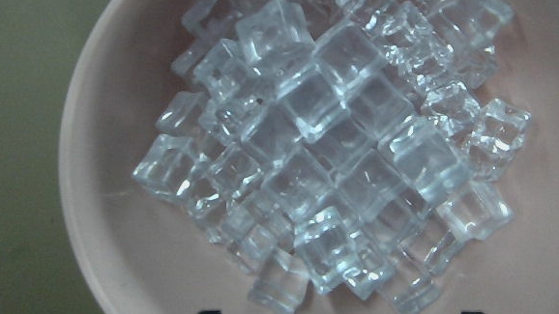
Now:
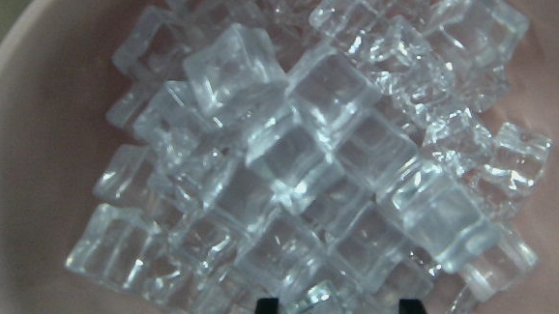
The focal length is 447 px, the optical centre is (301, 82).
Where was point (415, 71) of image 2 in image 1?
[417, 46]
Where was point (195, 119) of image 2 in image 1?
[241, 67]
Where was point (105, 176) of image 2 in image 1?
[165, 114]
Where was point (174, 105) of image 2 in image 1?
[226, 57]
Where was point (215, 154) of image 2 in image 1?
[252, 100]
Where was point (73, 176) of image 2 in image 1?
[144, 108]
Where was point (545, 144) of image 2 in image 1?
[524, 116]
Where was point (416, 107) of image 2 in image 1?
[417, 78]
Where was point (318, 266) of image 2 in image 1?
[327, 195]
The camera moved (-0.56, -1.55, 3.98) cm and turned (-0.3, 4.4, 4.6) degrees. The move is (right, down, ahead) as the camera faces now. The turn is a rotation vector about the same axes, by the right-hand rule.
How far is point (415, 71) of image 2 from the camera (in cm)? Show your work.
Match in image 1: (417, 46)
Lens distortion: small
With the camera's turn undone = (417, 46) rotated by (0.3, -4.4, -4.6) degrees = (378, 37)
Shift in x = 378 - 415 = -37 px
Pixels from centre = 378 - 301 = 77 px
Depth = (focal length · move right - pixels from centre · move ahead) / shift = (447 · (-0.56) - 77 · 3.98) / (-37) = (-250.32 - 306.46) / (-37) = -556.78 / (-37) = 15.0 cm
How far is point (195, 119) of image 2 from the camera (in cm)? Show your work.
Match in image 1: (241, 67)
Lens distortion: small
With the camera's turn undone = (241, 67) rotated by (0.3, -4.4, -4.6) degrees = (205, 71)
Shift in y = 71 - 119 = -48 px
Pixels from centre = 71 - 82 = -11 px
Depth = (focal length · move down - pixels from centre · move ahead) / shift = (447 · (-1.55) - (-11) · 3.98) / (-48) = (-692.85 - (-43.78)) / (-48) = -649.07 / (-48) = 13.5 cm
